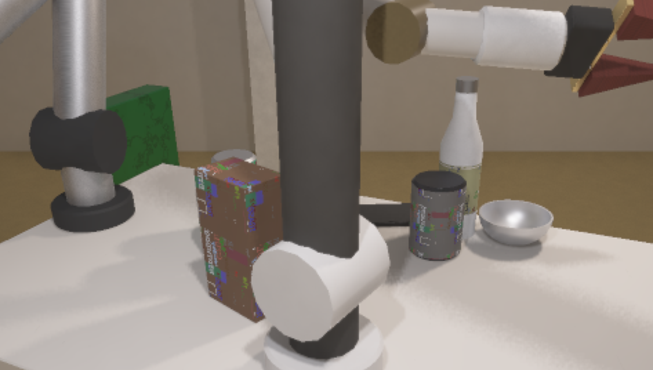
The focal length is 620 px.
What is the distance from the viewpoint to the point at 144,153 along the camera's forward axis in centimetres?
204.6

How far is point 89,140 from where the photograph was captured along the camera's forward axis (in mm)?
911

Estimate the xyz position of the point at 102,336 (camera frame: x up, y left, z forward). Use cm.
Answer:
(-17.6, 26.1, 70.3)

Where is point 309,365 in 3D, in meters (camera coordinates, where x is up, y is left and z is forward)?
(-0.177, 0.017, 0.594)

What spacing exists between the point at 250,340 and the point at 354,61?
0.349m

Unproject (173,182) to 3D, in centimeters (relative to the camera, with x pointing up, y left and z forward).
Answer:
(0.2, 28.6, 115.1)

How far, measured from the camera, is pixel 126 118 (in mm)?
1951

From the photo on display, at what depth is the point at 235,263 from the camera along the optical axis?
2.337ft

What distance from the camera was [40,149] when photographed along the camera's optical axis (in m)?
0.931

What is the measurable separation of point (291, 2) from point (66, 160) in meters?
0.589

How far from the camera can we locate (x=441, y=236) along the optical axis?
837 mm

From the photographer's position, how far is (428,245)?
0.845m

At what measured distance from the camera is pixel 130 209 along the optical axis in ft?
3.283

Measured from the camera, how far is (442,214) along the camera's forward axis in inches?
32.47
